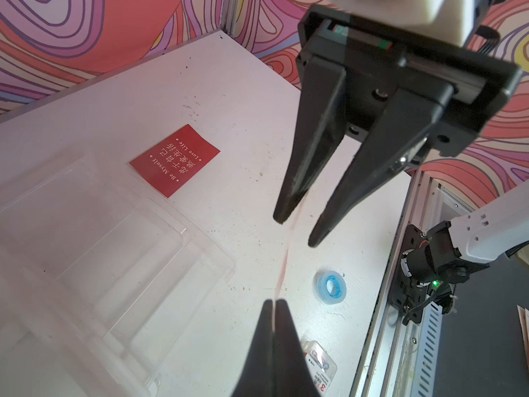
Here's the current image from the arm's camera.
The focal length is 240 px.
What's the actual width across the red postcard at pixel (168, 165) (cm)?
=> Roughly 9.4 centimeters.
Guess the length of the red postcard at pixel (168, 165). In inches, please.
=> I'd guess 5.5 inches.
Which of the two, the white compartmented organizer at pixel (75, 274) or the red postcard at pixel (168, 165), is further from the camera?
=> Probably the red postcard.
